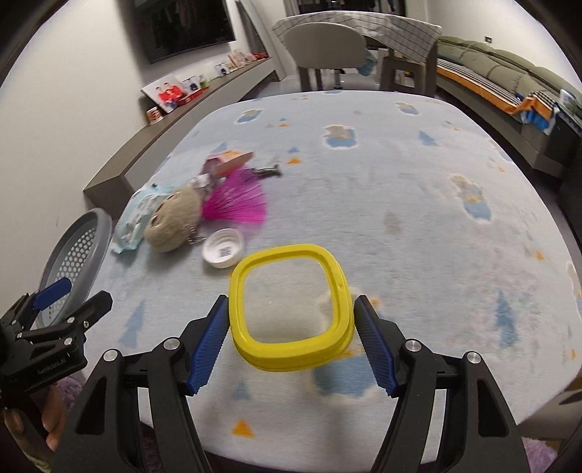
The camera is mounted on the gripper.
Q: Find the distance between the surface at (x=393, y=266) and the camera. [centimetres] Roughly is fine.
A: About 18 cm.
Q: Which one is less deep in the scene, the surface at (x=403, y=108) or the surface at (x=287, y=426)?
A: The surface at (x=287, y=426).
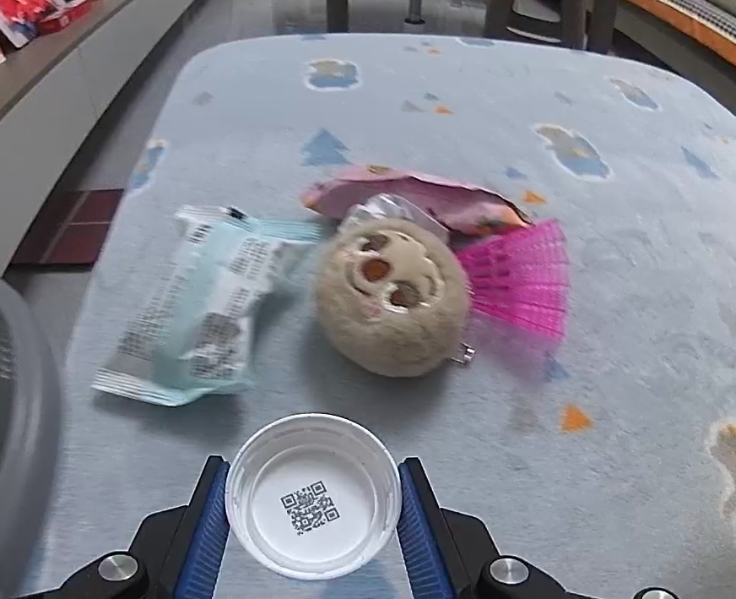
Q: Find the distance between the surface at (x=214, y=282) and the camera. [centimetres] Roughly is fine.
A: About 22 cm.
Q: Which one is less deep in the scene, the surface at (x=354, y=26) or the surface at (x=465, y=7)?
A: The surface at (x=354, y=26).
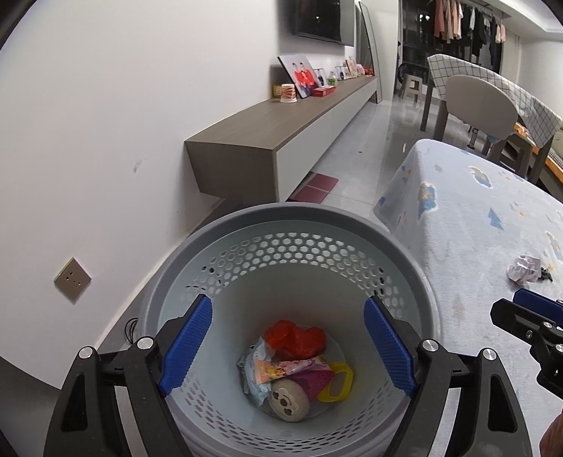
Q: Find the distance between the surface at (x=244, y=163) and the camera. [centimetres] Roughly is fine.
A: About 60 cm.
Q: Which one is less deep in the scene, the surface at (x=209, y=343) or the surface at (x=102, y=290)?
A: The surface at (x=209, y=343).
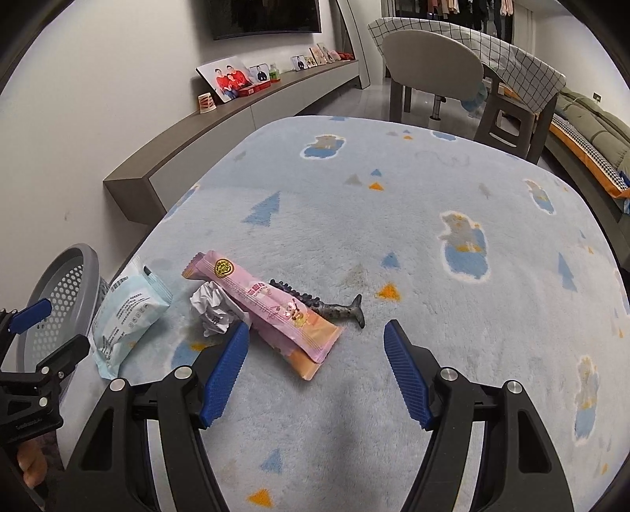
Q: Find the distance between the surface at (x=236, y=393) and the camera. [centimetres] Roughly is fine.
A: About 14 cm.
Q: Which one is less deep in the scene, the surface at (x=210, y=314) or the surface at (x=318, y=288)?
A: The surface at (x=210, y=314).
